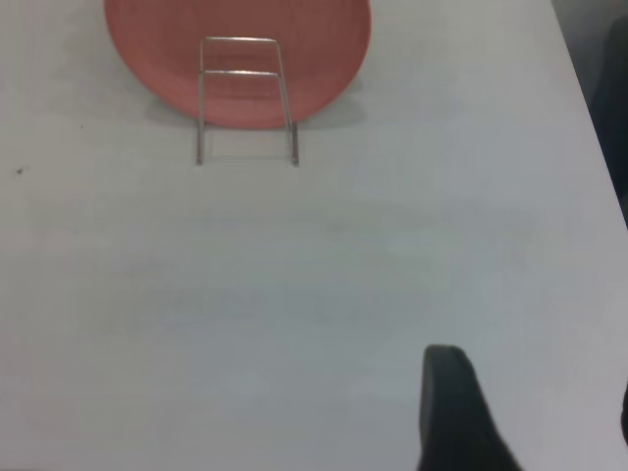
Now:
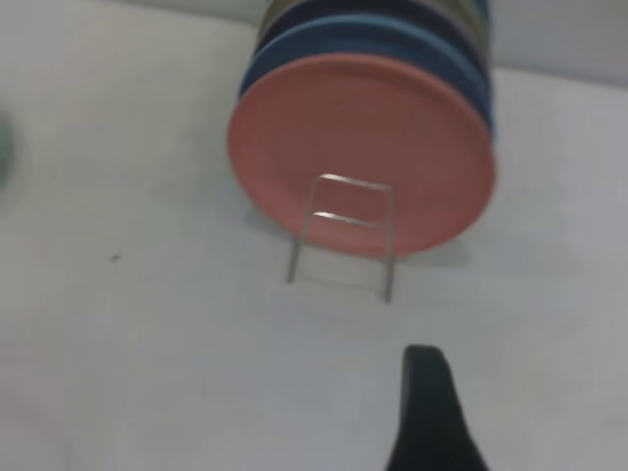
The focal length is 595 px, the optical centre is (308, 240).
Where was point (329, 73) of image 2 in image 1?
out of view
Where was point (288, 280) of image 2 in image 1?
[197, 162]
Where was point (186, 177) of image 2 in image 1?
[77, 86]
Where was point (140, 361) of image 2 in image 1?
[65, 258]
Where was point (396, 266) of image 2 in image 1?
[299, 131]
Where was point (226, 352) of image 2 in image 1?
[149, 235]
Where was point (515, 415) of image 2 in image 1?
[426, 237]
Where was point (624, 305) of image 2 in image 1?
[508, 130]
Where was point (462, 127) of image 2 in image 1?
out of view
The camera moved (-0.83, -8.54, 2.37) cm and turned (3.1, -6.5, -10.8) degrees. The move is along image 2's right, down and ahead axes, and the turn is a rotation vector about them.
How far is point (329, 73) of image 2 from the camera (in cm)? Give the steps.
Same point in image 1: out of view, so can't triangulate
Depth by eye ~ 39.3 cm
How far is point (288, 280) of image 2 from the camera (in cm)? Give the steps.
Same point in image 1: (197, 162)
Lens distortion: small
Corrected for the turn = (197, 162) rotated by (-3.1, 6.5, 10.8) degrees = (279, 182)
Parallax in y = 182 - 280 = -98 px
Pixels from centre = 182 - 240 = -58 px
Depth = (focal length * move down - pixels from centre * move ahead) / parallax = (595 * (-8.54) - (-58) * 2.37) / (-98) = (-5081.3 - (-137.46)) / (-98) = -4943.84 / (-98) = 50.4 cm
